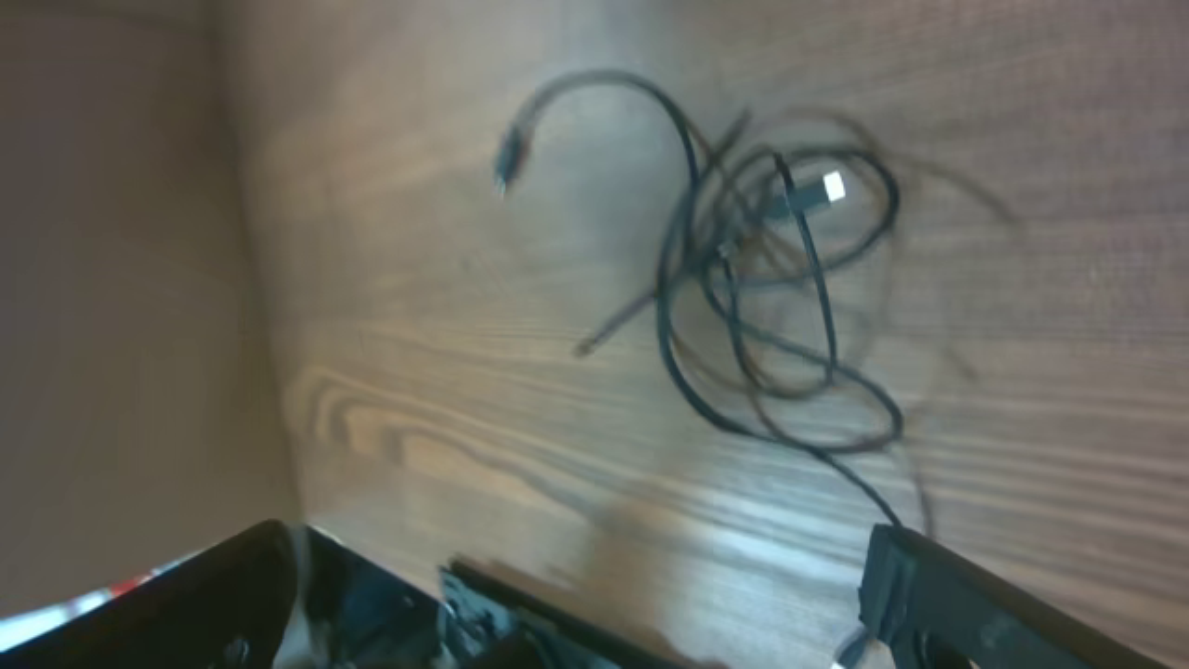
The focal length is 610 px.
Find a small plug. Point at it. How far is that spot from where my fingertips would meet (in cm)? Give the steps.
Where the fingertips would meet: at (587, 554), depth: about 9.5 cm
Small plug: at (513, 149), depth: about 42.0 cm
Ahead = object depth - fingertip depth = 42.0 - 9.5 = 32.5 cm
Right of the fingertips: about -5.2 cm
Down from the fingertips: about -16.3 cm
Total distance = sqrt(ahead^2 + right^2 + down^2) = sqrt(32.5^2 + (-5.2)^2 + (-16.3)^2) = 36.7 cm
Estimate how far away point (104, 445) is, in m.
0.715
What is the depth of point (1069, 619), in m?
0.064
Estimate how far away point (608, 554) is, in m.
0.427
